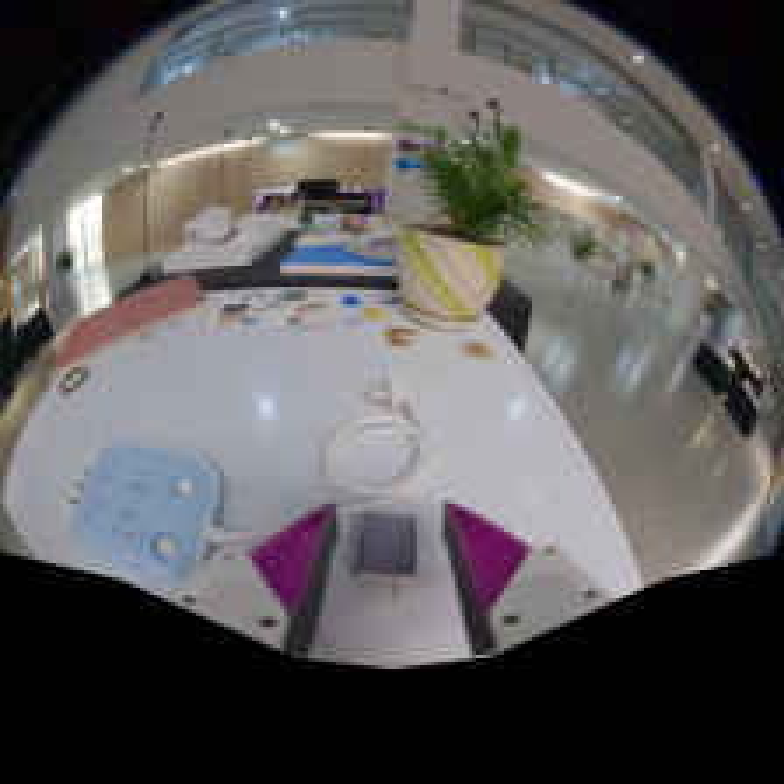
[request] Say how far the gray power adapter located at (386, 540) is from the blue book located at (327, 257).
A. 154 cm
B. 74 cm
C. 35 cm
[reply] B
